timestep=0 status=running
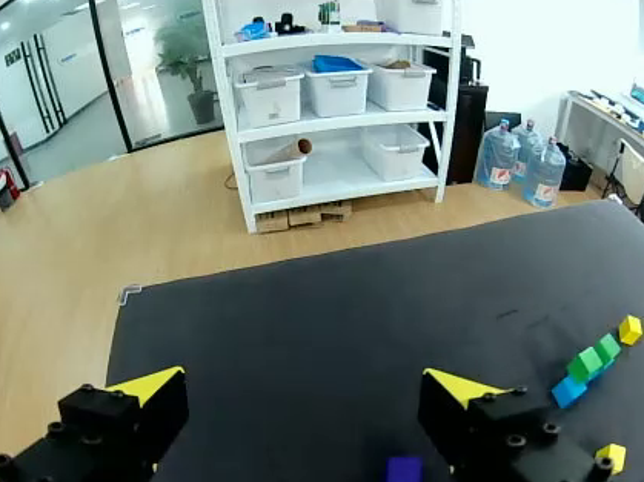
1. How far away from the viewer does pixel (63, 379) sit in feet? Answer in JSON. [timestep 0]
{"answer_ft": 3.2}
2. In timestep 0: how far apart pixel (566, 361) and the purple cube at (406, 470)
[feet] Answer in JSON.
{"answer_ft": 0.9}
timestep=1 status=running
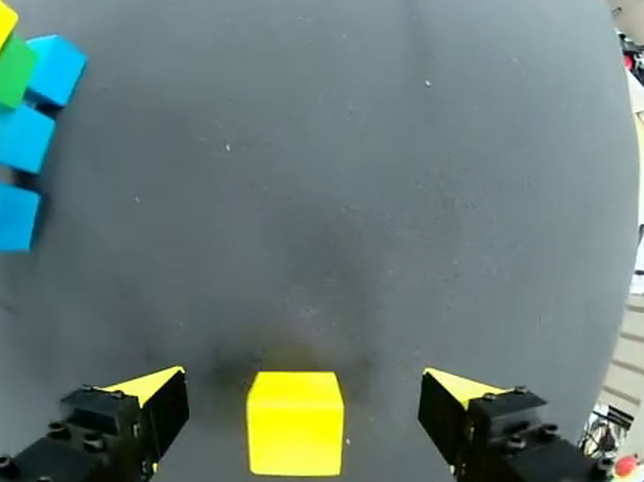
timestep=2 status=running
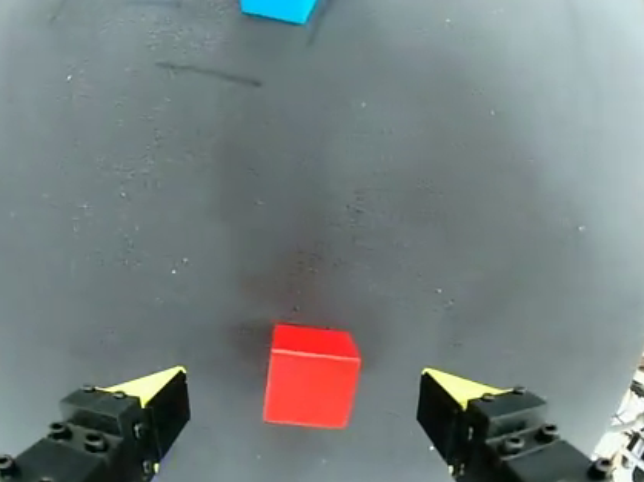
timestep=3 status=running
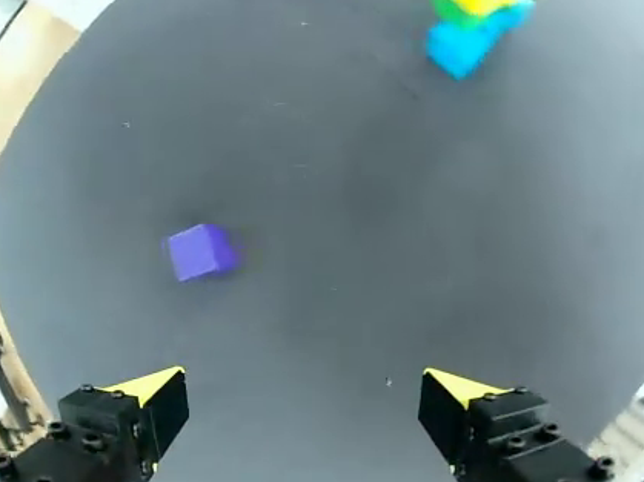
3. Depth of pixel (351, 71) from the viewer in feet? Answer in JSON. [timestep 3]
{"answer_ft": 0.7}
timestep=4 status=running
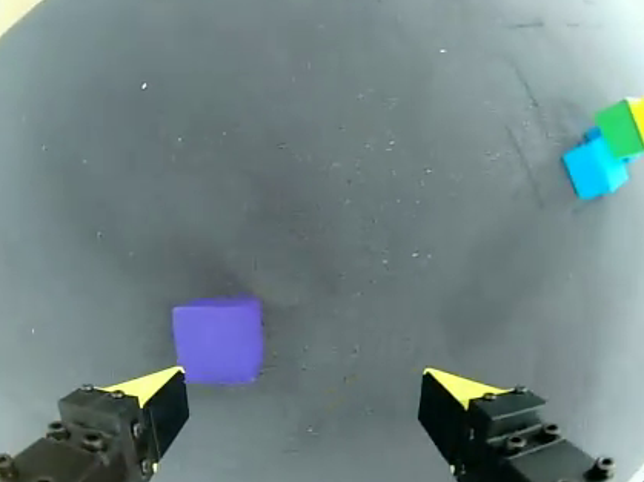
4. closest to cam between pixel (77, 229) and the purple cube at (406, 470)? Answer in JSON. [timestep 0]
{"answer": "purple cube at (406, 470)"}
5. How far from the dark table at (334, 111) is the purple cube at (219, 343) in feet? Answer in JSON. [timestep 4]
{"answer_ft": 0.4}
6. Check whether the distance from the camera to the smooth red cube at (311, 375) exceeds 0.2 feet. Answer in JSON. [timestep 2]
{"answer": true}
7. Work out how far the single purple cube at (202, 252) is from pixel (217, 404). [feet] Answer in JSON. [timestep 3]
{"answer_ft": 0.4}
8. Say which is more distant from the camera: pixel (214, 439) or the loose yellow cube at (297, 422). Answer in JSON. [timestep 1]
{"answer": "pixel (214, 439)"}
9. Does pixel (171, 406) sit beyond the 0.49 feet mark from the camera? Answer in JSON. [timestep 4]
{"answer": false}
